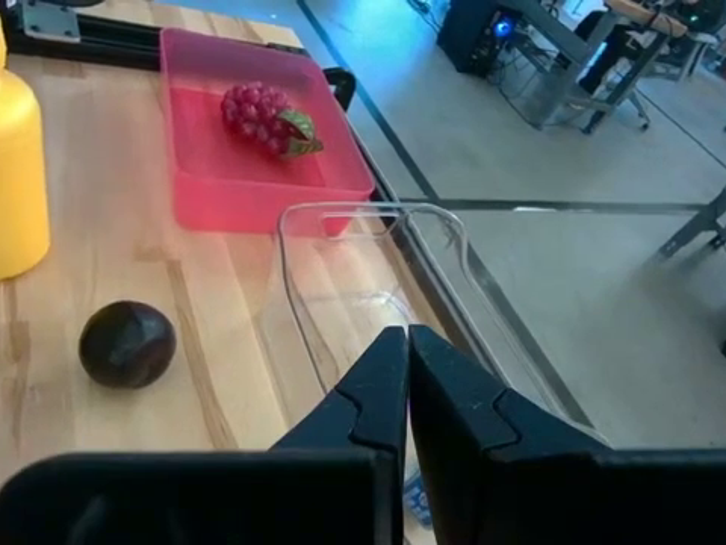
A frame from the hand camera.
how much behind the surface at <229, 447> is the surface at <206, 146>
7.7 inches
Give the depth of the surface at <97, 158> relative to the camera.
18.2 inches
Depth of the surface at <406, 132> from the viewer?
99.9 inches
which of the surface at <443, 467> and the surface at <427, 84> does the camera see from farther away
the surface at <427, 84>
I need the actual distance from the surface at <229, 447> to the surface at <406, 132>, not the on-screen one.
93.7 inches
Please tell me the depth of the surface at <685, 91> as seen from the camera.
206.5 inches
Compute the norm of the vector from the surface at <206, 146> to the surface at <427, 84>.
109.6 inches
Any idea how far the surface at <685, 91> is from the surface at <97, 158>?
250.6 inches
